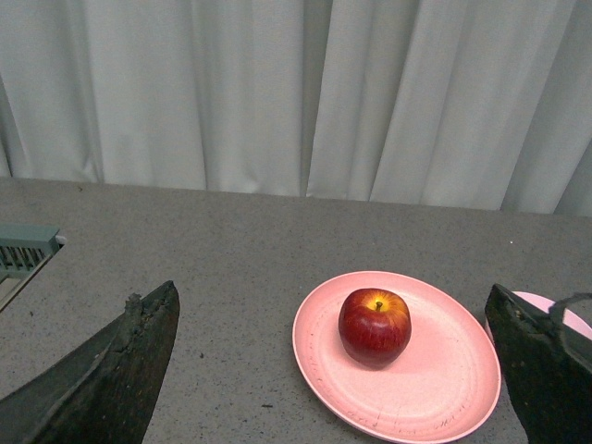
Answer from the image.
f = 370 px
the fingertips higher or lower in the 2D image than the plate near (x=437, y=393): Higher.
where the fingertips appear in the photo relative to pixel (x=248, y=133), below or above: Below.
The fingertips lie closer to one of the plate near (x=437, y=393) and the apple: the apple.
